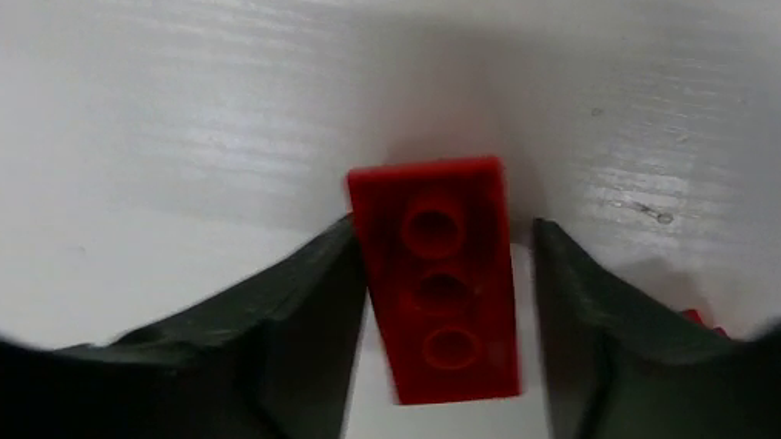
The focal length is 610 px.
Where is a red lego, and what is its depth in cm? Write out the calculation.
Location: (430, 222)
Edges: (370, 288), (511, 275)
Size in pixels = sqrt((511 - 370)**2 + (288 - 275)**2) = 142 px
True size ~ 3.1 cm
Distance = focal length * true size / size in pixels = 610 * 3.1 / 142 = 13.3 cm
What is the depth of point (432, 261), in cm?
12.8
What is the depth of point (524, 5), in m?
0.129
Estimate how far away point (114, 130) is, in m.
0.142
